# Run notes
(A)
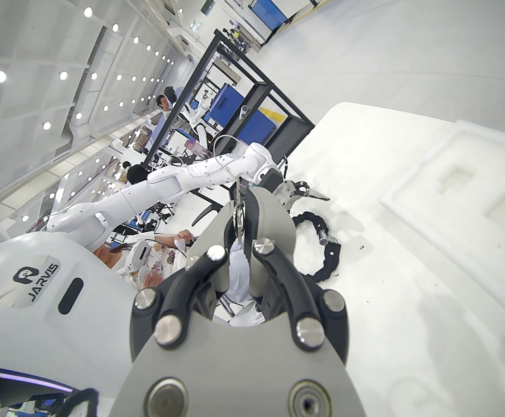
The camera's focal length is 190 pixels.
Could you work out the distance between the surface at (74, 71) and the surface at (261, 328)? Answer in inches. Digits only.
182.4
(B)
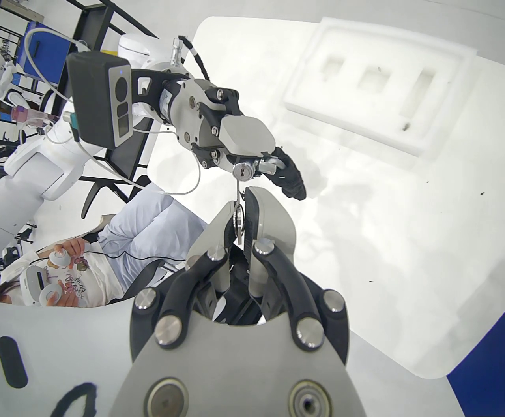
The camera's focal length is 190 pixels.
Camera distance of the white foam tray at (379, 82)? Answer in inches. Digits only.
13.9
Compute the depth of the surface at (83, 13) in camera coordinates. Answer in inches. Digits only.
28.7
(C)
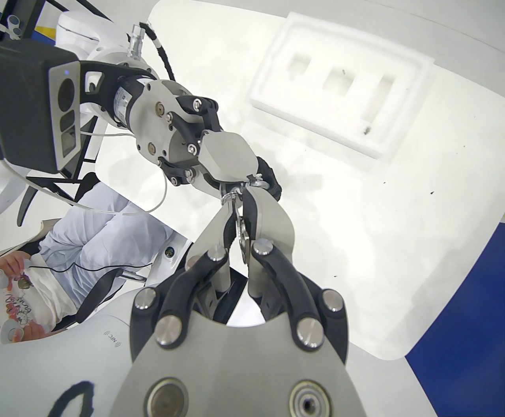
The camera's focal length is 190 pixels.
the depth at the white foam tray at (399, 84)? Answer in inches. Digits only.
13.3
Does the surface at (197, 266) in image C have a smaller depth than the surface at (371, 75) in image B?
Yes.
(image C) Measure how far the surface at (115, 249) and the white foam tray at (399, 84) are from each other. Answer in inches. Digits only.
36.0
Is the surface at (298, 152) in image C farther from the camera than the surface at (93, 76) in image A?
No.
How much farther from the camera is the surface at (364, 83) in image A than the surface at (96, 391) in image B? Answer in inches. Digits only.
47.1
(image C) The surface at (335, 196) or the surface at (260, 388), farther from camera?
surface at (335, 196)
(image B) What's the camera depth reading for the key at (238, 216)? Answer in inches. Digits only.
4.4
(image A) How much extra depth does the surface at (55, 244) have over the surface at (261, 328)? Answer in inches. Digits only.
11.5
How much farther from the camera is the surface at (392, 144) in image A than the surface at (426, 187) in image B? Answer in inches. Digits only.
3.7
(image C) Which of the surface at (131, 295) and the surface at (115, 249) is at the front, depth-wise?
surface at (131, 295)
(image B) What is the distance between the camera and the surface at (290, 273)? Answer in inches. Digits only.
2.9
